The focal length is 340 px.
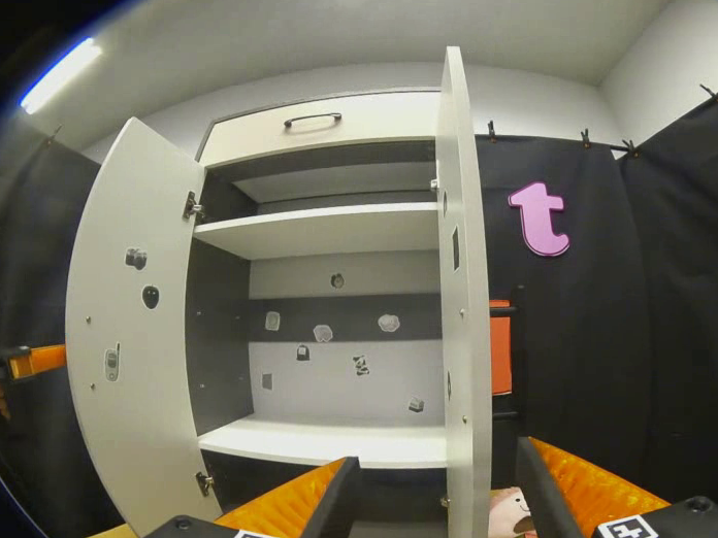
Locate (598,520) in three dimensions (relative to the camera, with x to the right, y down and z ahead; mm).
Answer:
(64, 80, 47)

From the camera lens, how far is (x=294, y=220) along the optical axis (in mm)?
553

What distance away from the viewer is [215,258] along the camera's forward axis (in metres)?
0.677

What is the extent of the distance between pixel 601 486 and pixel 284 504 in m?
0.114

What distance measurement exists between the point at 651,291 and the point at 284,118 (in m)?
1.112

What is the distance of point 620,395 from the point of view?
65.4 cm

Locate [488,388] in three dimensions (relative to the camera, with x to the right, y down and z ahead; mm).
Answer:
(91, 96, 208)

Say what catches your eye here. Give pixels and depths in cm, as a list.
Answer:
- drawer (320,129): 60.1 cm

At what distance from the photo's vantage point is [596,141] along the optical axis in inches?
39.17

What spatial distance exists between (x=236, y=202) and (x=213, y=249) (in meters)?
0.159

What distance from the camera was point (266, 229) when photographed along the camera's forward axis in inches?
23.48

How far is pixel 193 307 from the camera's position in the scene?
589mm

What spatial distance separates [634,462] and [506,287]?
0.763 meters

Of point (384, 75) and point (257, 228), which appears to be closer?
point (257, 228)

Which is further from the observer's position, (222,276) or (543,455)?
(222,276)

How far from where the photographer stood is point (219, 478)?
1.661 feet

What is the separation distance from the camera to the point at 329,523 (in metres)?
0.080

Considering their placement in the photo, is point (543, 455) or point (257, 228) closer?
point (543, 455)
